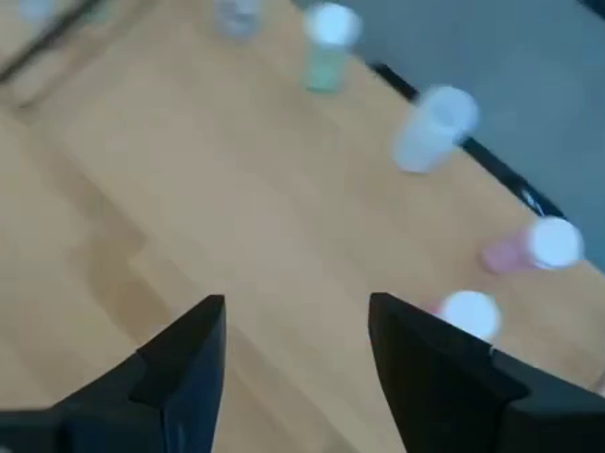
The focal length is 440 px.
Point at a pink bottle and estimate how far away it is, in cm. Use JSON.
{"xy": [544, 248], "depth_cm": 22.7}
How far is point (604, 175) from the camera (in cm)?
131.5
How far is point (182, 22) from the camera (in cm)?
32.2
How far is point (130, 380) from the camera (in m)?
0.064
